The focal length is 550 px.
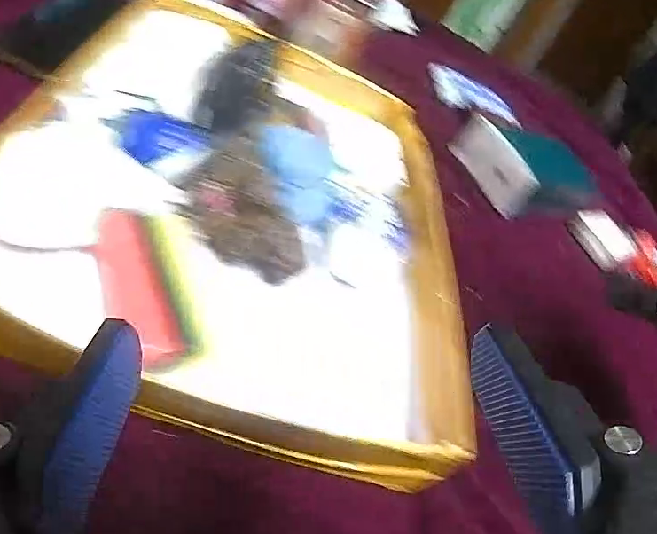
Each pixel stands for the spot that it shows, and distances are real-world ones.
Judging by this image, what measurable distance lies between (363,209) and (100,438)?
256 millimetres

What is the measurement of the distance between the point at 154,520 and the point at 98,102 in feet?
0.713

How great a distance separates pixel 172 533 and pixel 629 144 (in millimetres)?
3789

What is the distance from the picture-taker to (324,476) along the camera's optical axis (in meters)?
0.225

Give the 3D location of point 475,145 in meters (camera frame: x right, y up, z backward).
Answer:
(0.142, 0.114, -0.501)

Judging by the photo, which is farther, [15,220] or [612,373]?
[612,373]

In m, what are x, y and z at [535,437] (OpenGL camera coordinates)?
(0.035, -0.030, -0.084)

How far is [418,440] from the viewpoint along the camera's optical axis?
25.9cm

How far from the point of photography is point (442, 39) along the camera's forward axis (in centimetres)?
81.9

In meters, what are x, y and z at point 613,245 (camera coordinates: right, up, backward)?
(0.304, 0.013, -0.527)

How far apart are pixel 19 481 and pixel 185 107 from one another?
0.292 m

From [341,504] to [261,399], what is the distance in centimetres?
5.9

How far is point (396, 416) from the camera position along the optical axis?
26.8 centimetres

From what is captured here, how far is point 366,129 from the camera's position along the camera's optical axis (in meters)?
0.405

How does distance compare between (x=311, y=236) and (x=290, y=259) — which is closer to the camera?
(x=290, y=259)

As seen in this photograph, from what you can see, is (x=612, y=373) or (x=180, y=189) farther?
(x=612, y=373)

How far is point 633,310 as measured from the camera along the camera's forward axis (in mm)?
269

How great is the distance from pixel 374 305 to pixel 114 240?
0.150m

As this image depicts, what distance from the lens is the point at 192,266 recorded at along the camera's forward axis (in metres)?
0.266

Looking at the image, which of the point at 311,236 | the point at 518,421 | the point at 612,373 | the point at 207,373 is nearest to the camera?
the point at 518,421

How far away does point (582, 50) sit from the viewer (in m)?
4.338

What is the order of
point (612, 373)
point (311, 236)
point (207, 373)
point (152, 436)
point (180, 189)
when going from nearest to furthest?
point (152, 436) → point (207, 373) → point (180, 189) → point (311, 236) → point (612, 373)

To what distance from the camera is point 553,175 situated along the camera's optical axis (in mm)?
483
